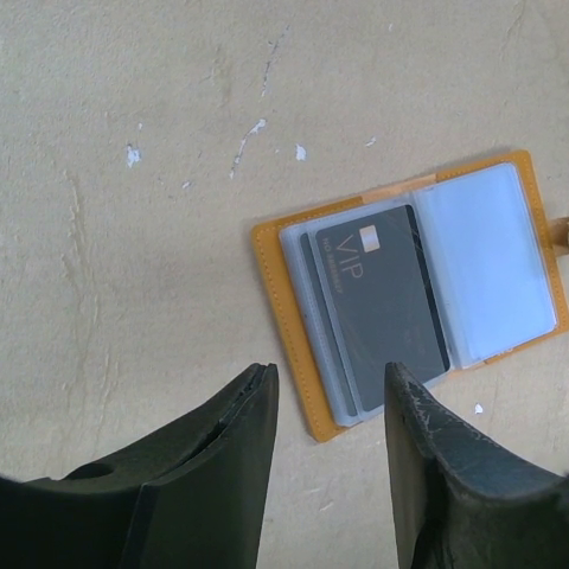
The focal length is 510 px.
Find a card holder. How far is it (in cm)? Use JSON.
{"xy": [409, 272], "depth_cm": 24.1}
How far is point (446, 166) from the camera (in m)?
0.266
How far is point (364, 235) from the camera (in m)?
0.230
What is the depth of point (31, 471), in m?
0.190
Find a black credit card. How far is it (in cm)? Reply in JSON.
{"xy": [368, 248], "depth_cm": 23.1}
